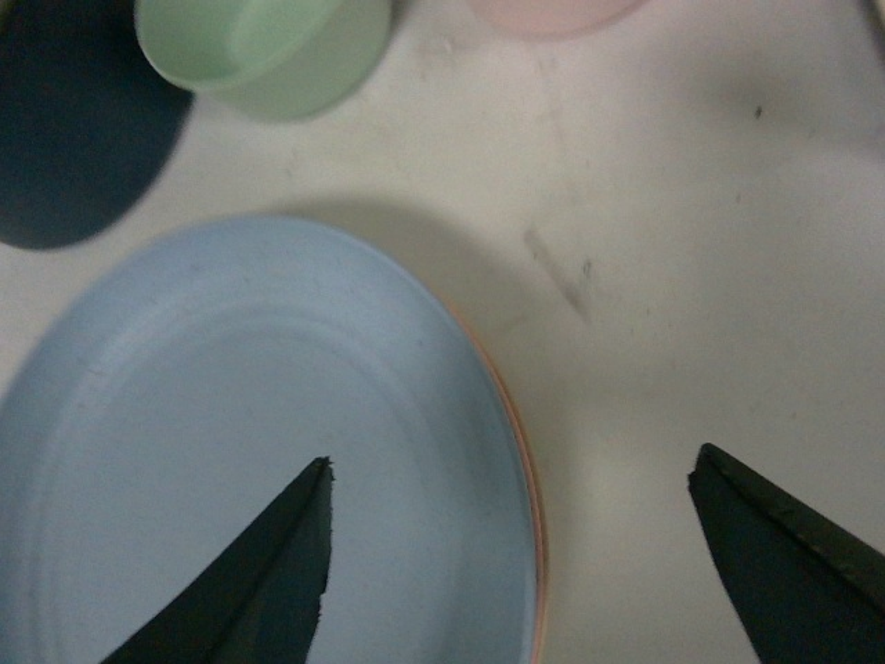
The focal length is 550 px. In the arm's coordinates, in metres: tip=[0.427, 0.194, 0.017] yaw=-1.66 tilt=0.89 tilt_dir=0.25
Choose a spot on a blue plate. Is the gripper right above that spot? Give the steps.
Blue plate: pixel (235, 430)
Where the gripper would land: (567, 483)
Offset right in the image ≈ -0.129 m
Offset up in the image ≈ 0.020 m
Image right, in the arm's axes = (cos(yaw), sin(yaw)) = (cos(-1.66), sin(-1.66)) = (-0.089, -0.996)
Image up, in the arm's axes = (-sin(yaw), cos(yaw)) = (0.996, -0.089)
Move = offset right * image right + offset up * image up = -0.129 * (-0.089, -0.996) + 0.020 * (0.996, -0.089) = (0.031, 0.127) m
Target = tip + move = (0.427, 0.194) + (0.031, 0.127) = (0.458, 0.321) m
Length of the move = sqrt(0.031^2 + 0.127^2) = 0.131 m
Lined up (within 0.02 m)? 0.131 >= 0.02, so no
